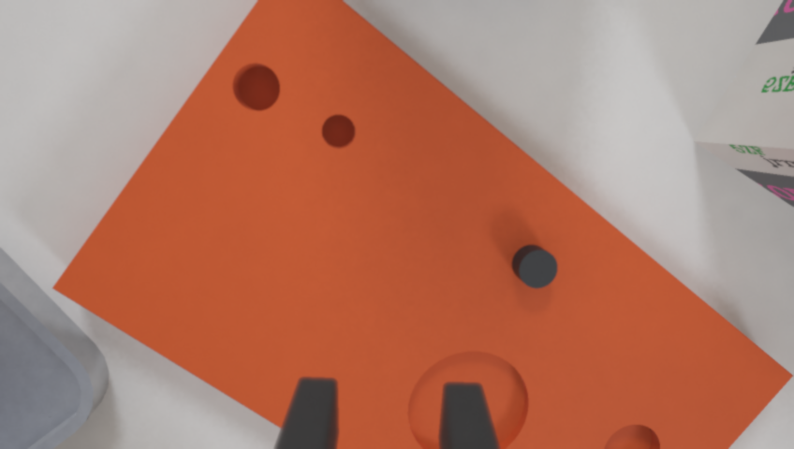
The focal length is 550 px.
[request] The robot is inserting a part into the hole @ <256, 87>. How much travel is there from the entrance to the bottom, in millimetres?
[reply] 9
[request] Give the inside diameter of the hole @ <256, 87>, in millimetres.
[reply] 12
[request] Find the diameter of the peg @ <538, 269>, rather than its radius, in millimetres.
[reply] 11
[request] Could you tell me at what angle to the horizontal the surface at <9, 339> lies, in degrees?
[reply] 0
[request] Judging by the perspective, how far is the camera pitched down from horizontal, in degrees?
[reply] 77
